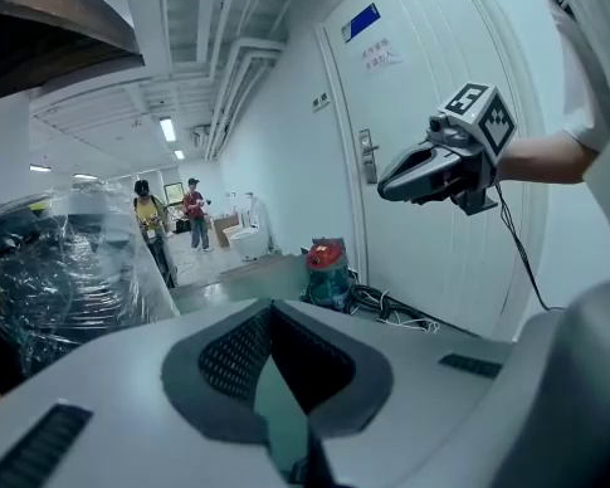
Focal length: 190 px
Is it the surface at (298,152) or the surface at (321,288) that's farther from the camera? The surface at (298,152).
Is it the surface at (333,131) or the surface at (194,167) that's farther from the camera? The surface at (194,167).
Is it the surface at (267,91) or the surface at (367,188) that's farther from the camera? The surface at (267,91).
What's the distance between the surface at (321,288) and the surface at (333,131)? 1.2 m.
